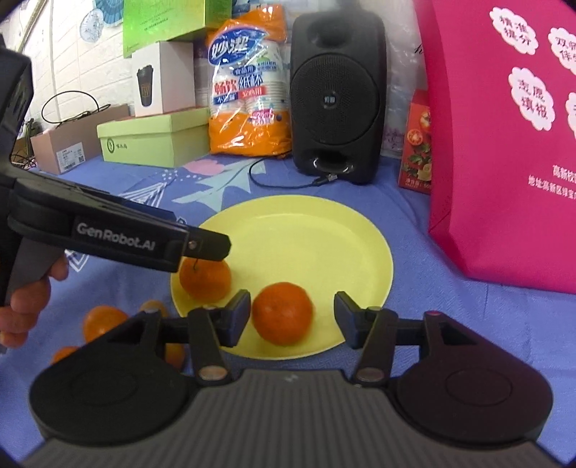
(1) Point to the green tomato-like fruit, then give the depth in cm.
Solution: Green tomato-like fruit not visible
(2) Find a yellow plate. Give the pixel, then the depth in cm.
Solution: (324, 230), 26.8 cm
